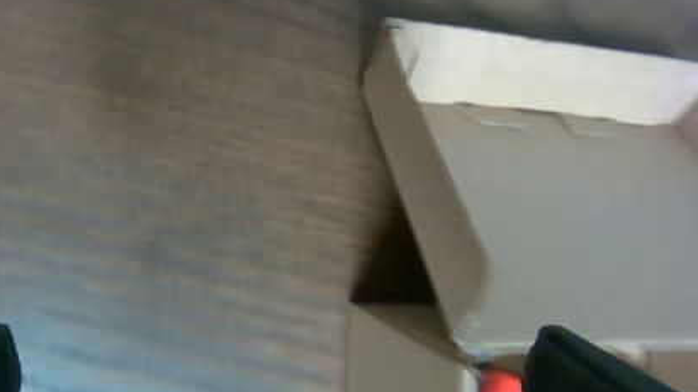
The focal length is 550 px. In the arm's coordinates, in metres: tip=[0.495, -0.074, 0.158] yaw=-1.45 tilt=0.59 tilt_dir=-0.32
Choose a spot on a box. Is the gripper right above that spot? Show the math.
Box: pixel (600, 173)
Going straight down, the gripper lands at: (165, 257)
Gap right in the image ≈ 0.205 m
Gap up in the image ≈ 0.042 m
Image right, in the arm's axes = (cos(yaw), sin(yaw)) = (cos(-1.45), sin(-1.45)) = (0.121, -0.993)
Image up, in the arm's axes = (-sin(yaw), cos(yaw)) = (0.993, 0.121)
Move = gap right × image right + gap up × image up = 0.205 × (0.121, -0.993) + 0.042 × (0.993, 0.121) = (0.067, -0.198) m
New position = tip + move = (0.495, -0.074) + (0.067, -0.198) = (0.562, -0.272) m
Length of the move = √(0.067² + (-0.198)²) = 0.209 m
Lined up (within 0.02 m)? 0.209 ≥ 0.02, so no
